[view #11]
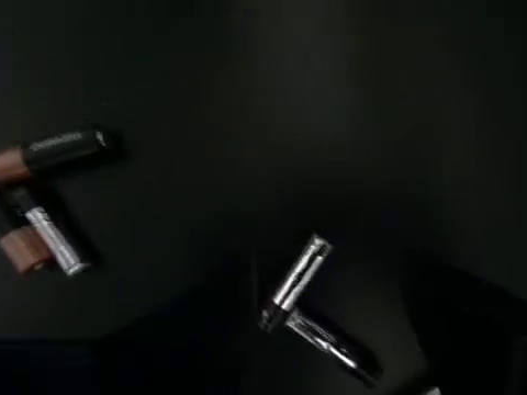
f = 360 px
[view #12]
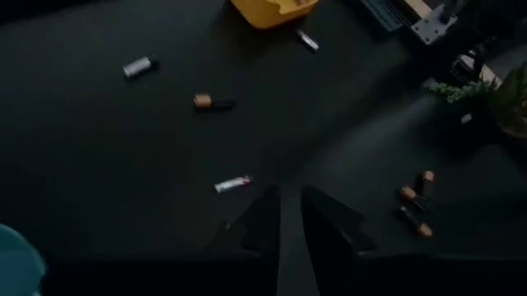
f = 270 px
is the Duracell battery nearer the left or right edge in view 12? right
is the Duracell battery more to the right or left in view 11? left
